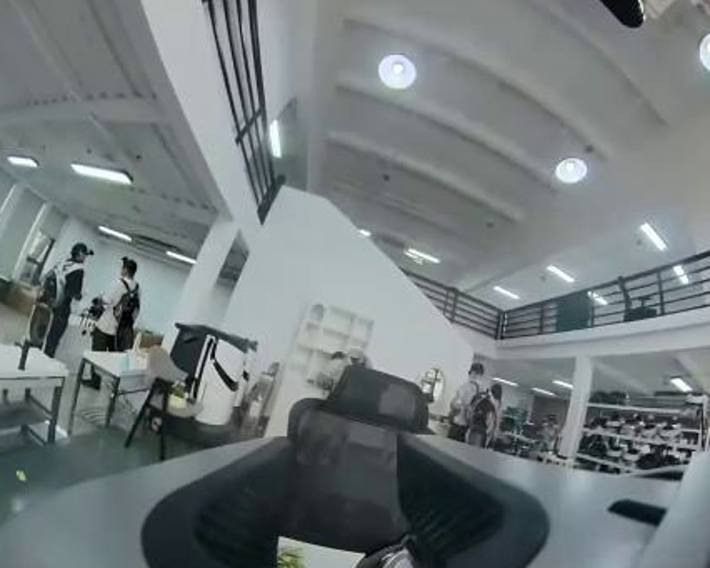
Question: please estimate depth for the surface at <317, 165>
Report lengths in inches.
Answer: 231.6 in

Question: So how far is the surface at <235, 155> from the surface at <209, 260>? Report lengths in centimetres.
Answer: 121.1 cm

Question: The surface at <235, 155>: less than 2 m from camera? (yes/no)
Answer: no

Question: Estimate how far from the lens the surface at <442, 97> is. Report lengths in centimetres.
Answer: 409.7 cm

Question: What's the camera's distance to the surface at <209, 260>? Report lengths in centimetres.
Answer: 269.8 cm

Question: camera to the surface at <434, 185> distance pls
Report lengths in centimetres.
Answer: 592.6 cm

